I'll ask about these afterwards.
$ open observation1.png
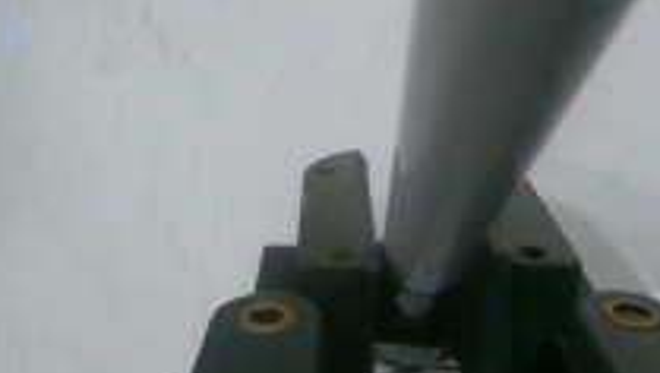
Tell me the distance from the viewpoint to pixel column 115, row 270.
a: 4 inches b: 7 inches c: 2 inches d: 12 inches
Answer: b
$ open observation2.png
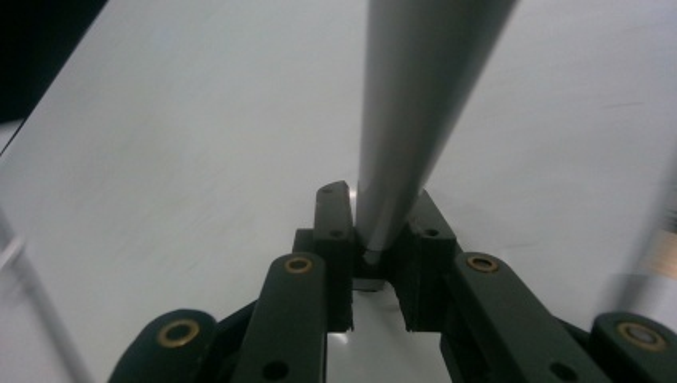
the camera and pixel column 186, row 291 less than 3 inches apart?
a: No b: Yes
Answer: a
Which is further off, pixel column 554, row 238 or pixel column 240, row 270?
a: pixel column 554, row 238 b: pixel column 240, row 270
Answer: b
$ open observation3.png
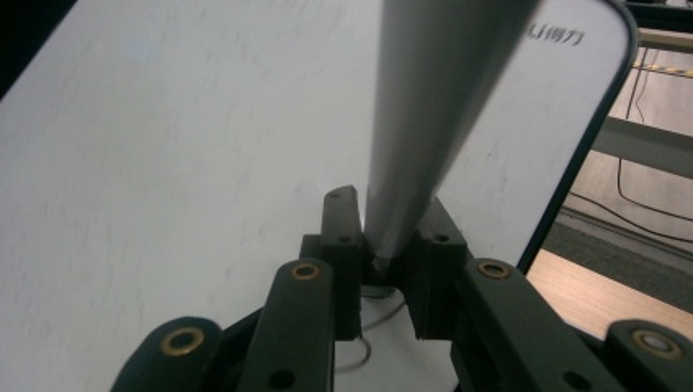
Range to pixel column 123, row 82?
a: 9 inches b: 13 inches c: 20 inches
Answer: a
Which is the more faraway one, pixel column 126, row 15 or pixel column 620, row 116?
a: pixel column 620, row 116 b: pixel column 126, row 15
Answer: a
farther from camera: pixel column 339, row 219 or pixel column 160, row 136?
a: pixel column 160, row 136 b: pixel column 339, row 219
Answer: a
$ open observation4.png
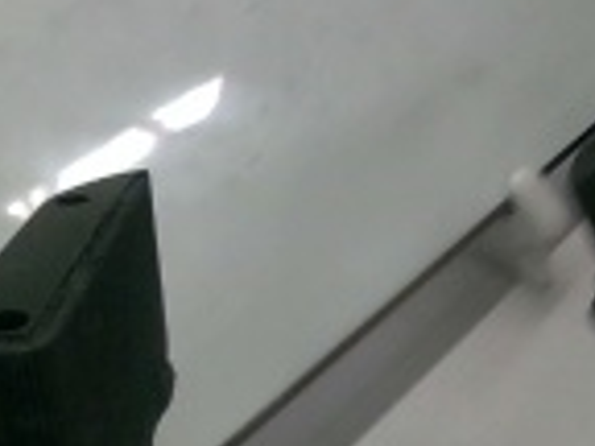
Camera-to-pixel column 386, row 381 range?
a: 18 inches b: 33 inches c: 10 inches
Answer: c
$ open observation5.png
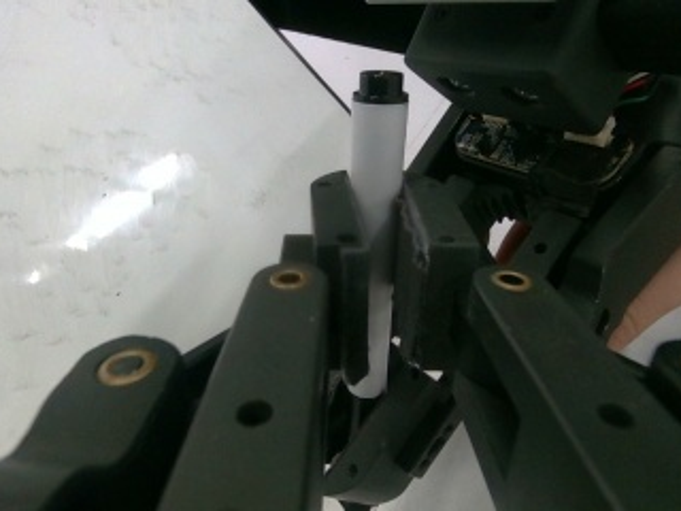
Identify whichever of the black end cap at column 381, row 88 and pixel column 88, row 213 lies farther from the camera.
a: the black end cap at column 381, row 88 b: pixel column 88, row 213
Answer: b
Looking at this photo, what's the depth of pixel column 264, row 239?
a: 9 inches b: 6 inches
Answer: a
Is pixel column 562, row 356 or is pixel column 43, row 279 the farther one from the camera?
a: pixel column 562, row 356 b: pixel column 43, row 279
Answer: b
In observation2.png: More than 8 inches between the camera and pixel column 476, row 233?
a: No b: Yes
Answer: a
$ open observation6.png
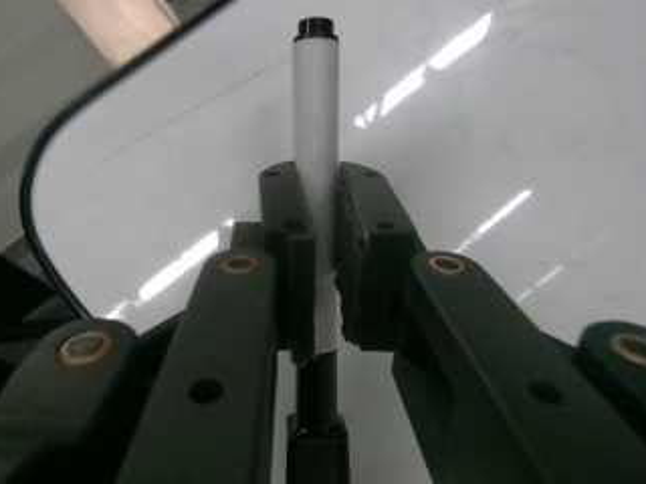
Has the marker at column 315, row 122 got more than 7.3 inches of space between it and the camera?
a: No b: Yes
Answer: a
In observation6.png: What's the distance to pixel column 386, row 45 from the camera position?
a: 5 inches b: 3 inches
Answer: a
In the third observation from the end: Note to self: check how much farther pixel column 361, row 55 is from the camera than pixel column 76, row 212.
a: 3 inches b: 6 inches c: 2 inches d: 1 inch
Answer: b
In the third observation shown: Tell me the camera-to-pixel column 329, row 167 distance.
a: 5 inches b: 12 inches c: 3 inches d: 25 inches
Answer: a
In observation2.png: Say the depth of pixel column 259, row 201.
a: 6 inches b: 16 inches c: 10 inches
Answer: a
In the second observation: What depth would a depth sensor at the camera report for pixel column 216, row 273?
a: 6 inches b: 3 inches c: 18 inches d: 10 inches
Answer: a
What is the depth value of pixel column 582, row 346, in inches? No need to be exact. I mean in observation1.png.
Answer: 3 inches
